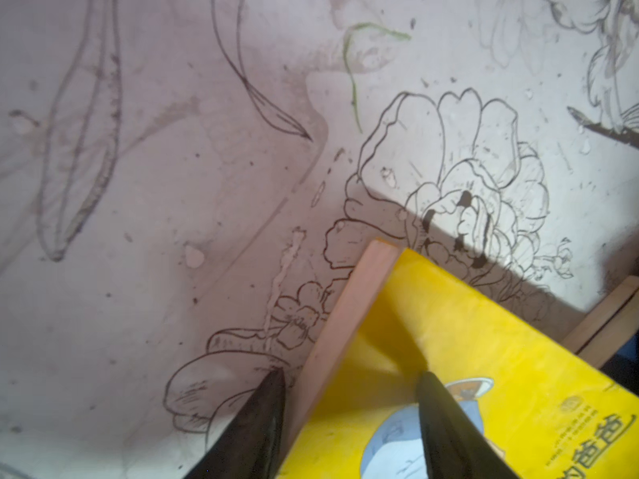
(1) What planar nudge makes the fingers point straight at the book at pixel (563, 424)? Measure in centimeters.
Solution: 9.3 centimetres to the right, then 3.3 centimetres down
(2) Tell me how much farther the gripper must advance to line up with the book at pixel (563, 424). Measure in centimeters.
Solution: about 0.7 centimetres
